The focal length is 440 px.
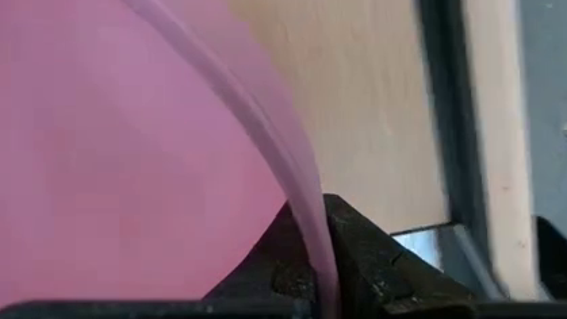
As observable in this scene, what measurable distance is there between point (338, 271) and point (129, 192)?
76 mm

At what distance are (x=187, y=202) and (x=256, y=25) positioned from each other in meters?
0.096

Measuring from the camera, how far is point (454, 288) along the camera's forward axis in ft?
0.211

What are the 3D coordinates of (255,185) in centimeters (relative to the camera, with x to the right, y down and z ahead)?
(-0.7, 0.7, 11.4)

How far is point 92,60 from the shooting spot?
0.112 metres

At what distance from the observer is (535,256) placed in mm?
206

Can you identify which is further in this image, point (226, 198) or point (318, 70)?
point (318, 70)

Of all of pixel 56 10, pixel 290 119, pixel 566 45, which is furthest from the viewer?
pixel 566 45

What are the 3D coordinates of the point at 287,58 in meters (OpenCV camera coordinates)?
(0.002, -0.045, 0.194)

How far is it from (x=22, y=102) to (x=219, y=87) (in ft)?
0.283

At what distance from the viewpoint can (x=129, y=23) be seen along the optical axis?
4.09 inches

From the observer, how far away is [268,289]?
0.207ft

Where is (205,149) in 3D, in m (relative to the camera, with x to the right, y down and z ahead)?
(-0.021, -0.003, 0.118)

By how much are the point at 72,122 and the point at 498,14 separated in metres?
0.146

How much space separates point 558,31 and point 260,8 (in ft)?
3.318

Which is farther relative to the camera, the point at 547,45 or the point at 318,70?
the point at 547,45

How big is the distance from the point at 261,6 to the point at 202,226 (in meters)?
0.104

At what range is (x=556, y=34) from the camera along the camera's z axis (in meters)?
0.964

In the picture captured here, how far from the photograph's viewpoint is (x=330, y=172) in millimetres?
214

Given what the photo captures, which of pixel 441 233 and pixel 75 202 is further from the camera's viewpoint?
pixel 441 233

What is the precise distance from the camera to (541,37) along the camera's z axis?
96.9 centimetres

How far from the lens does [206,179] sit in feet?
0.399

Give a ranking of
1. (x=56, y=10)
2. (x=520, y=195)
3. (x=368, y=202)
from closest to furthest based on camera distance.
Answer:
(x=56, y=10), (x=520, y=195), (x=368, y=202)
